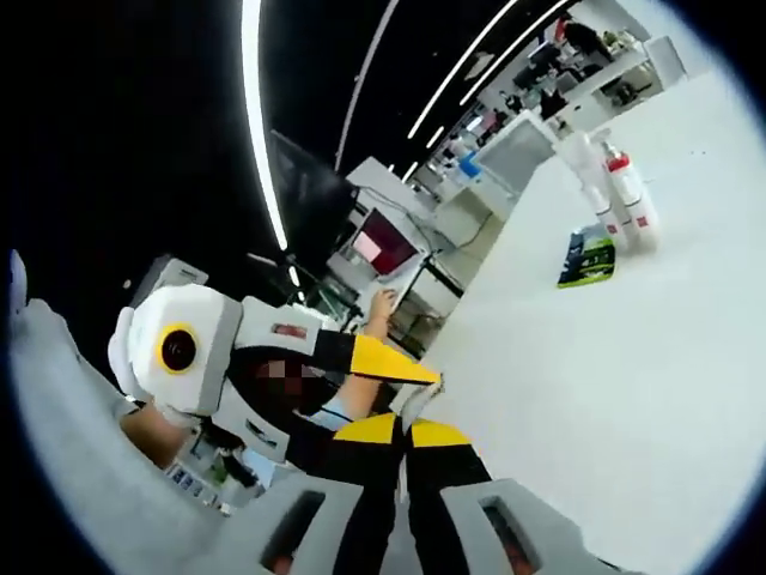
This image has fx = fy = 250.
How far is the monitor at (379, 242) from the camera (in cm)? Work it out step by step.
Real size ~ 21.2 cm
Opposite edges: (362, 225), (401, 264)
Size in pixels = sqrt((401 - 362)**2 + (264 - 225)**2) = 55 px
Depth = focal length * real size / size in pixels = 250 * 21.2 / 55 = 96.4 cm
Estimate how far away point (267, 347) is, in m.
0.133
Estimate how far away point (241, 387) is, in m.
0.129
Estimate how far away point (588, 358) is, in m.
0.235
